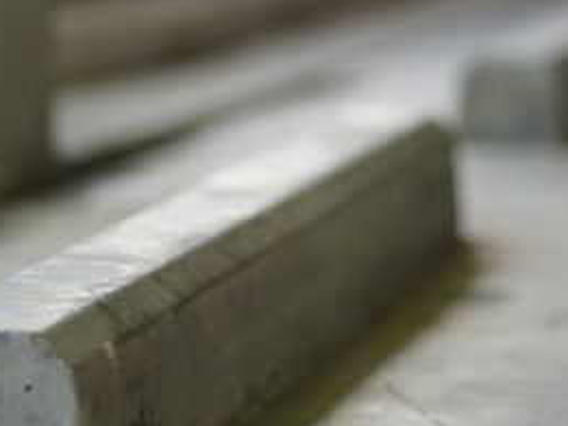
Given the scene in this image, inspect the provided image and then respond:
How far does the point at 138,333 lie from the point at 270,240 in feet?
1.96

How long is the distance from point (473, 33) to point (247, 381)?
6.36 metres

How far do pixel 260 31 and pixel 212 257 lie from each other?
6603 millimetres

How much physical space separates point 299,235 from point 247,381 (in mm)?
351

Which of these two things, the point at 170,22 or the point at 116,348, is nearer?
the point at 116,348

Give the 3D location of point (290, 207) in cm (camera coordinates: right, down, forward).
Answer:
(1, -1, 329)

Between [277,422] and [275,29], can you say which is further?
[275,29]

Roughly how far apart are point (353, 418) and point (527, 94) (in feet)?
9.31

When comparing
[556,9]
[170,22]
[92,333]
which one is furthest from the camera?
[556,9]

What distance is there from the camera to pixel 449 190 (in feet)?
14.3

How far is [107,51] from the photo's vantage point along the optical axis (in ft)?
24.8

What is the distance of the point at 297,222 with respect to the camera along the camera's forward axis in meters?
3.26

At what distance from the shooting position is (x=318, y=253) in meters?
3.35

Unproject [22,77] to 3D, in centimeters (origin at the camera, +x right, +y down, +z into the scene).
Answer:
(-62, -32, 510)

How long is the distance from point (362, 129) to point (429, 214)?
0.69 feet

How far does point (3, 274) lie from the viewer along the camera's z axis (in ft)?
13.0

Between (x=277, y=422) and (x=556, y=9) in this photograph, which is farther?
(x=556, y=9)

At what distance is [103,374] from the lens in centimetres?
243

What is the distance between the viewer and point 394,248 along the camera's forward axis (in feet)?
12.7

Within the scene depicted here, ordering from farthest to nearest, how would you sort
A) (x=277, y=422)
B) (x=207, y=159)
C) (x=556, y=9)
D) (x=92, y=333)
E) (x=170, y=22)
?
(x=556, y=9)
(x=170, y=22)
(x=207, y=159)
(x=277, y=422)
(x=92, y=333)

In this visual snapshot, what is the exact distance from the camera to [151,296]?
104 inches

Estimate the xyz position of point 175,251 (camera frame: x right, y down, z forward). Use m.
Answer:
(-0.14, 0.05, 2.85)

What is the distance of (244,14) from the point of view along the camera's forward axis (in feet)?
30.3
